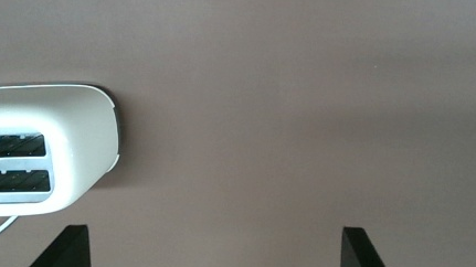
Question: Would the gripper have to move left or right to meet the toaster near <85, 136>?
Answer: left

Question: Find the distance between the toaster near <85, 136> and the camera. Roughly is fine.
Answer: 51 centimeters

